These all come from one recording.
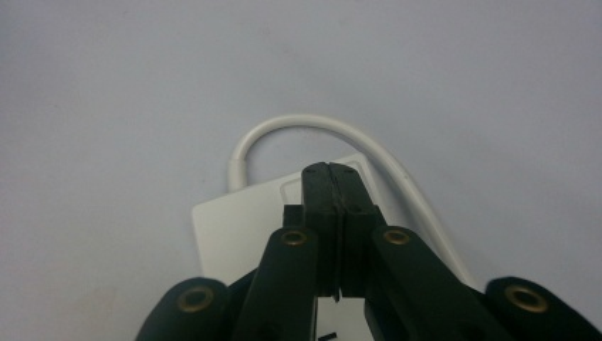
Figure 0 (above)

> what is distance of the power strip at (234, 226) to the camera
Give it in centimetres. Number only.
13.7
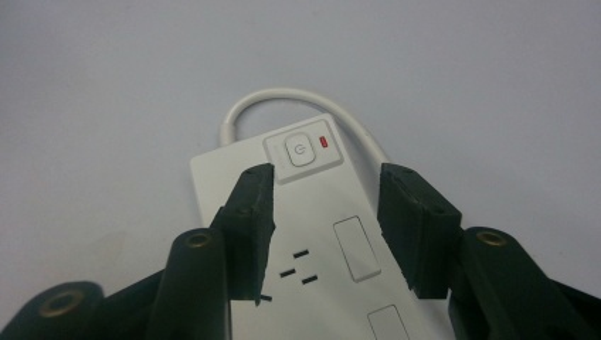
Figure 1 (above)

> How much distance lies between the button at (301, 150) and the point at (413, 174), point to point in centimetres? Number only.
8.0
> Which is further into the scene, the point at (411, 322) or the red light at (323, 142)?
red light at (323, 142)
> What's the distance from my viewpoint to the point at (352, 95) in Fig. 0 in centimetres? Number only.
18.1
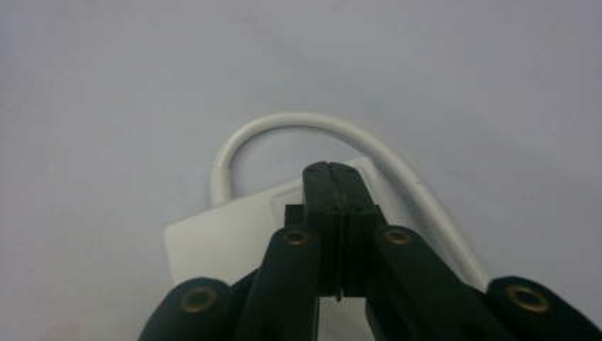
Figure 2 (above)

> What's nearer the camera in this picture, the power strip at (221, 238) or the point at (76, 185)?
power strip at (221, 238)
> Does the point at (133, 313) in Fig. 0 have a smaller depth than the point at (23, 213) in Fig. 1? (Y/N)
Y.
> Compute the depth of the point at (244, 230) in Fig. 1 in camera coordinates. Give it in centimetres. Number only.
7.3
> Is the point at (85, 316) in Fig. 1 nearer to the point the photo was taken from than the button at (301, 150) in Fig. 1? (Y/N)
Y.
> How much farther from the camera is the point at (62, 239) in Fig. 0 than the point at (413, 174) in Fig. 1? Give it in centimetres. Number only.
7.2
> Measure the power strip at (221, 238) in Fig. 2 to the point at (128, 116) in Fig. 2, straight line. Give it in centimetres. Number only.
9.6
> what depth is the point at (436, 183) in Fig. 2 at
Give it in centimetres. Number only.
13.8
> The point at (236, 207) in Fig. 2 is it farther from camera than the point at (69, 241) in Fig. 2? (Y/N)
N.
